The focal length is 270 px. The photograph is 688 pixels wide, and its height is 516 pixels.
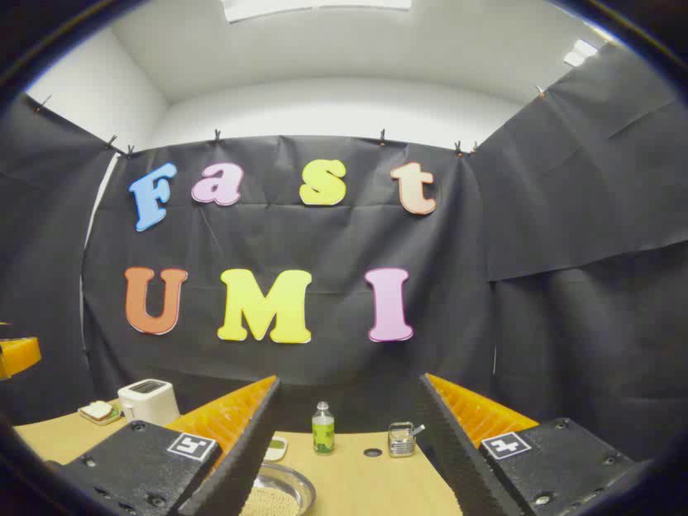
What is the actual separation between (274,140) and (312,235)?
0.623m

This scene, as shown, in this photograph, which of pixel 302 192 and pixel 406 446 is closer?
pixel 406 446

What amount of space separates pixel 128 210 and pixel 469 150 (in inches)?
74.74

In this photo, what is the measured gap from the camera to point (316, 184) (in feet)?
3.782

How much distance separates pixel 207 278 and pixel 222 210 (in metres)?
0.337

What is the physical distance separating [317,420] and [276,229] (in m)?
0.821

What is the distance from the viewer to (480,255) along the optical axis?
105.9cm

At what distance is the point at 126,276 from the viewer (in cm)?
85.1

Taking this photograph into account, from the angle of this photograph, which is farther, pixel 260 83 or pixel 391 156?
pixel 260 83

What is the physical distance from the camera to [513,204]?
0.920m

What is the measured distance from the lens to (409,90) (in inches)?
63.46

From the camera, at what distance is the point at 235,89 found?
4.925 feet

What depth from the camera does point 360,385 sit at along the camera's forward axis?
880mm

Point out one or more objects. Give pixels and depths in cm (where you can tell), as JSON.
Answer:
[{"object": "table", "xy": [385, 502]}, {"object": "pot", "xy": [277, 499]}, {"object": "toaster", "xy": [148, 401], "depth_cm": 51.5}, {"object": "bottle", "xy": [322, 428], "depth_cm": 57.0}]

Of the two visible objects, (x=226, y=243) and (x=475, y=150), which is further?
(x=475, y=150)

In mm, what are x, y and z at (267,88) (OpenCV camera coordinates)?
(-556, -1430, 1516)

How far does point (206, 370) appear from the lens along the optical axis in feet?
2.749

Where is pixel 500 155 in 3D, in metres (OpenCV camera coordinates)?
(0.727, -0.562, 1.008)
